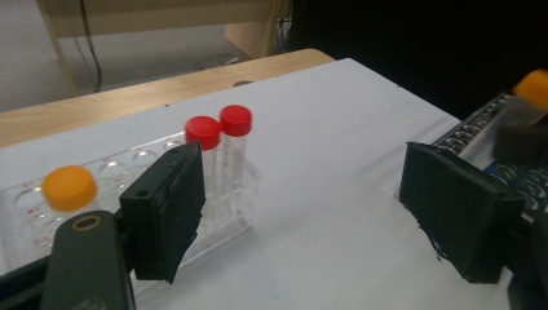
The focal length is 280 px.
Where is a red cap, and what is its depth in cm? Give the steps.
Location: (234, 113)
Edge pixels: (221, 120), (251, 120)
Size in the image = 251 - 221 = 30 px
Real size ≈ 1.8 cm
Depth = focal length · real size / size in the image = 280 · 1.8 / 30 = 16.8 cm
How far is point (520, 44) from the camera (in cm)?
74.5
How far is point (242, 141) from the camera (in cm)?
18.8
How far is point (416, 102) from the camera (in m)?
0.494
